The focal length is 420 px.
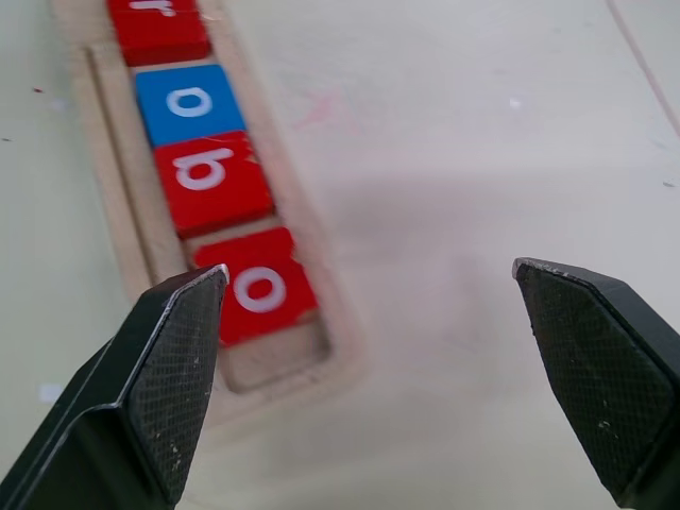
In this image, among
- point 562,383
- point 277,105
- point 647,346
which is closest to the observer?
point 647,346

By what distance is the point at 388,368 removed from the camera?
12.0cm

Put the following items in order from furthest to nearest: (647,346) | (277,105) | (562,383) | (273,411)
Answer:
(277,105) > (273,411) > (562,383) > (647,346)

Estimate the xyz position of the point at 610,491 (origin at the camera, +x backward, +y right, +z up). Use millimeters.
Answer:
(-69, 46, -39)

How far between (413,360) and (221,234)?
67 mm

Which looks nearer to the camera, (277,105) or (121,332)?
(121,332)

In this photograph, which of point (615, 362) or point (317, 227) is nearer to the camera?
point (615, 362)

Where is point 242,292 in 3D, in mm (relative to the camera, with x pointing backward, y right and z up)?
(-115, -25, -10)

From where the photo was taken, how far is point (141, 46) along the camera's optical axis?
14.2cm

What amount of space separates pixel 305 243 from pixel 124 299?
2.08 inches

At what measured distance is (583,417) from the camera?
7.5cm

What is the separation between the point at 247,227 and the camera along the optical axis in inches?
4.96

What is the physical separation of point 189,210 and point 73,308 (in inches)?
1.57

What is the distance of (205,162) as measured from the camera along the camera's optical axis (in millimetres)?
128

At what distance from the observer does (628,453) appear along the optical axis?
0.064 meters

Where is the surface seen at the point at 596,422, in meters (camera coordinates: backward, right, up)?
(-0.071, 0.045, -0.029)

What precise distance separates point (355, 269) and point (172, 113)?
0.250ft

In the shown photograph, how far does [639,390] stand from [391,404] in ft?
0.214

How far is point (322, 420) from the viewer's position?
0.365ft

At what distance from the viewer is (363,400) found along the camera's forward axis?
0.115 meters

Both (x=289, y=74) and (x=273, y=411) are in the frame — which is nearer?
(x=273, y=411)

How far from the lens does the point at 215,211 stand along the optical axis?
4.85 inches

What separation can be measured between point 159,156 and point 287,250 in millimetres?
48
